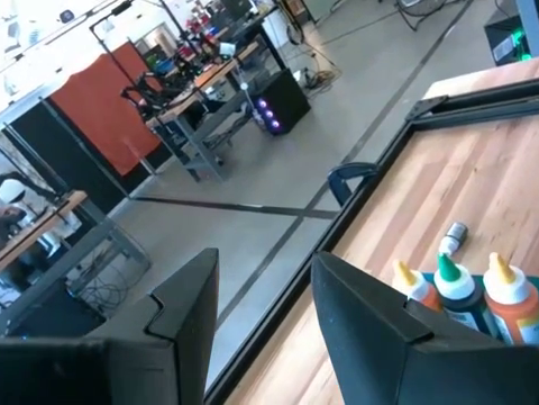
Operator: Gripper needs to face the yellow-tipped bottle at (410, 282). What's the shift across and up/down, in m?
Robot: right: 0.137 and down: 0.115
